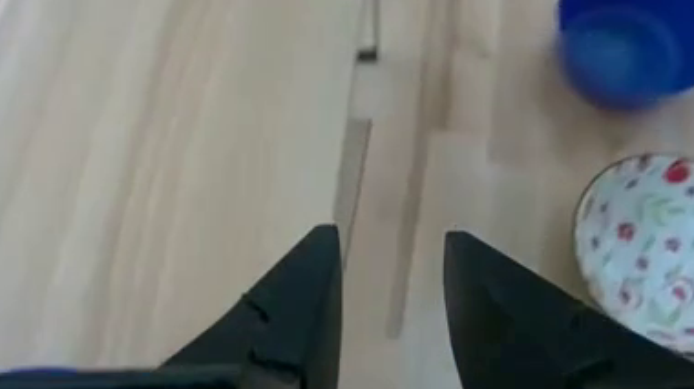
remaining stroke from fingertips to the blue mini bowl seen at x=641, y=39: 37 cm
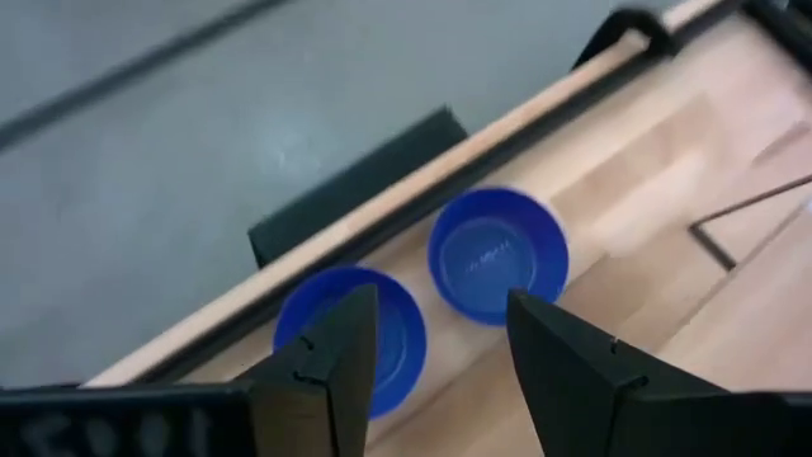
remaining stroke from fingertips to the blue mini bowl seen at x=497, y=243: 27 cm
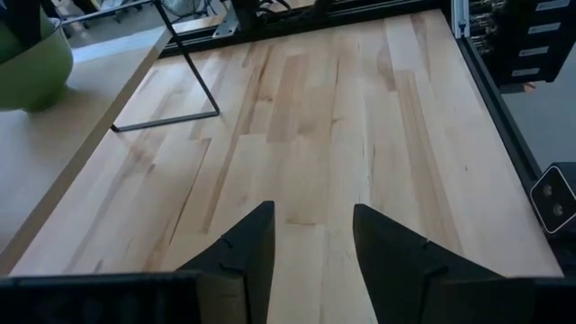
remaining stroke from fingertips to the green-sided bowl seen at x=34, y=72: 17 cm
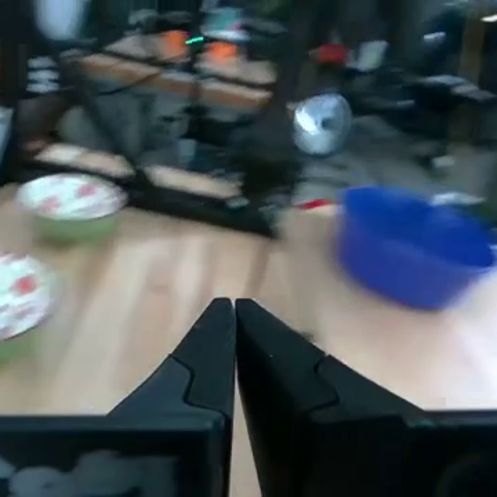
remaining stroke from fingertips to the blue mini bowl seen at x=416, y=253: 17 cm
